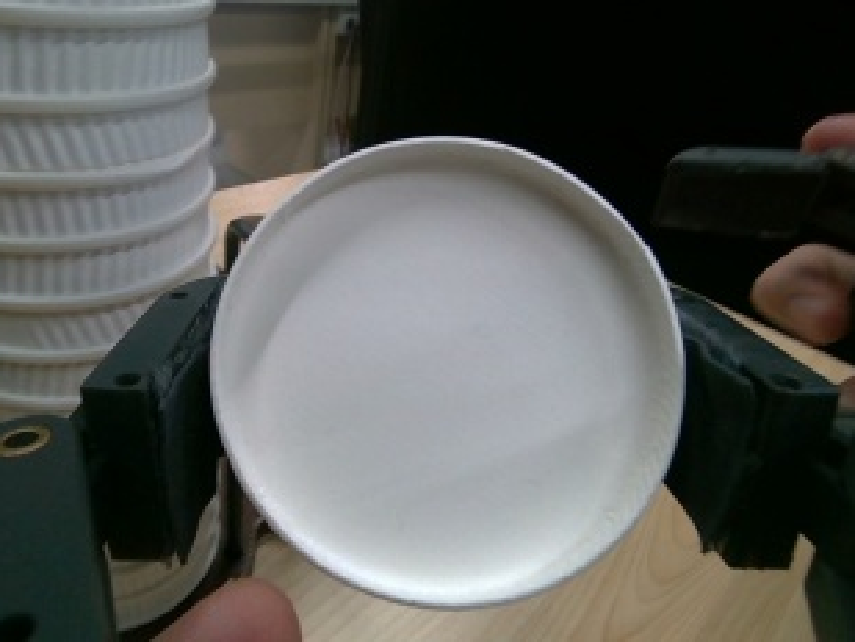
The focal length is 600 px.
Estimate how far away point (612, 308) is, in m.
0.09
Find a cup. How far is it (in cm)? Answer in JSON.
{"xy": [446, 366], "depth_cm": 8.7}
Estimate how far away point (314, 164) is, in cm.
204.6
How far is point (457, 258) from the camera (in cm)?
8.9
